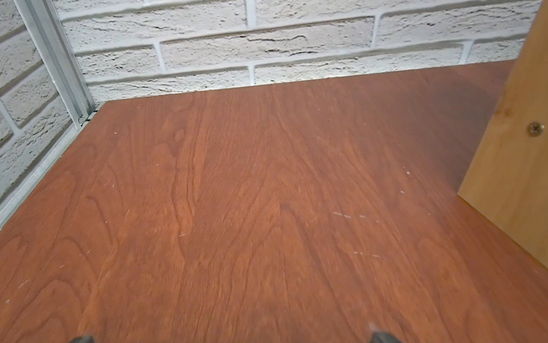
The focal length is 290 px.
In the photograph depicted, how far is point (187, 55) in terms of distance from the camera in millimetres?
435

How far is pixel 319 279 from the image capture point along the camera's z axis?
0.201m

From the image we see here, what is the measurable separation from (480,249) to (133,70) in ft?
1.547

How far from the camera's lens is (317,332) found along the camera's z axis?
0.571ft

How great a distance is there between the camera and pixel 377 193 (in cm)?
26.1

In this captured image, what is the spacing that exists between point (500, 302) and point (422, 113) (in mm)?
215

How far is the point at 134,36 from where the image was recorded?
413 mm

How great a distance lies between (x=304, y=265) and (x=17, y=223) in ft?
0.884

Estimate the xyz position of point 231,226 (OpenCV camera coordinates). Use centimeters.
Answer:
(-3.6, 4.3, 23.7)

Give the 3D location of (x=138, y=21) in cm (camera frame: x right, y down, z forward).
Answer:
(-19.6, -20.2, 40.3)

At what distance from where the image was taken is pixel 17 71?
34.0 cm

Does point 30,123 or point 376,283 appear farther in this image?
point 30,123

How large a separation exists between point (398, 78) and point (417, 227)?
25.3 centimetres

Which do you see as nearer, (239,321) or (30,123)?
(239,321)

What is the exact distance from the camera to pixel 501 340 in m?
0.173

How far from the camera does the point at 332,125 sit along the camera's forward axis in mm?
346

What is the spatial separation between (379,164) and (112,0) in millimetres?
400

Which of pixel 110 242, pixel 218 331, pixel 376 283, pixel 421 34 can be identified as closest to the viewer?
pixel 218 331

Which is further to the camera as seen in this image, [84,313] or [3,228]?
[3,228]

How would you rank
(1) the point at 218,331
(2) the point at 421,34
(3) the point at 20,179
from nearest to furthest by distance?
(1) the point at 218,331 → (3) the point at 20,179 → (2) the point at 421,34

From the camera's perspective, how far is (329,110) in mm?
372

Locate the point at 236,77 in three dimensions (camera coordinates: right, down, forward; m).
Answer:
(-0.062, -0.138, 0.462)

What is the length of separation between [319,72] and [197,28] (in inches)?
7.65
